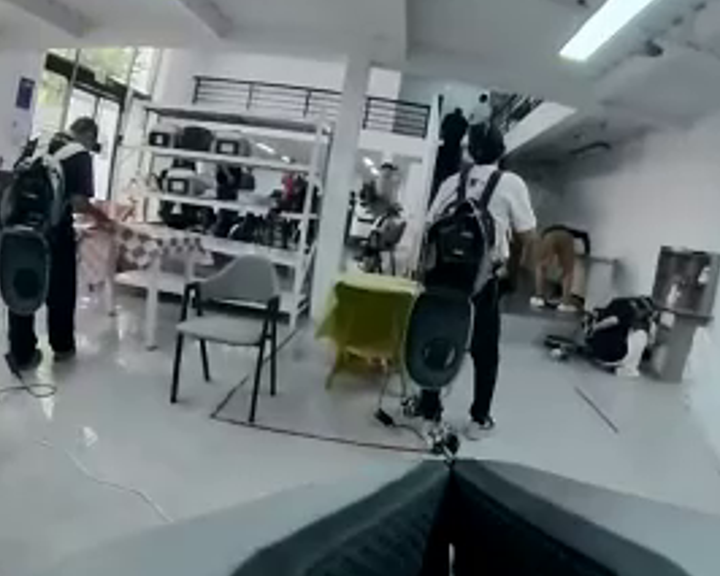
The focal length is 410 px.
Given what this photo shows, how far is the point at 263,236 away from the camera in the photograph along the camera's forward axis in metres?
4.494

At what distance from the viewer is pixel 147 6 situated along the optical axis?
3.448 m

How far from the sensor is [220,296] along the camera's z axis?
233.3 cm

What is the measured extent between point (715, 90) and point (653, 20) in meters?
1.229

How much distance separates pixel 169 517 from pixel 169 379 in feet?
3.831

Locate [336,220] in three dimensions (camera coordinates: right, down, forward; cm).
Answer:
(-23.1, -65.3, 396.9)

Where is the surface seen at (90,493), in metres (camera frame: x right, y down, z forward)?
(-1.038, 0.769, 1.390)

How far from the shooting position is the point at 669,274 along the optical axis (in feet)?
11.352

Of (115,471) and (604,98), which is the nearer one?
(115,471)

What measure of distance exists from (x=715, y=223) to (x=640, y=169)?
4.887 feet

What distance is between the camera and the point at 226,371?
261.9cm

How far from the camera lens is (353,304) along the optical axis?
8.228 ft

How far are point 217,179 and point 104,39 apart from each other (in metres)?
2.308

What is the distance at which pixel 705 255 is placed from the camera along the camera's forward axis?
117.35 inches

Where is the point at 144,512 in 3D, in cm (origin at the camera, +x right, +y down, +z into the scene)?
(-79.5, 79.9, 135.2)

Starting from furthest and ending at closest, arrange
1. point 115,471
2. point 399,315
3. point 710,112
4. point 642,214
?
point 642,214
point 710,112
point 399,315
point 115,471

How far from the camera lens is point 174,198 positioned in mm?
3724

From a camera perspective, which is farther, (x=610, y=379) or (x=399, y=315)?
(x=610, y=379)

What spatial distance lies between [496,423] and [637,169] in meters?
3.912

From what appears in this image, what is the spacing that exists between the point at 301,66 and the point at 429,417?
4.889 m

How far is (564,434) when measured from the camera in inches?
86.94

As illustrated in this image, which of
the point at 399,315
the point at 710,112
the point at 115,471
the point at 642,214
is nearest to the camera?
the point at 115,471
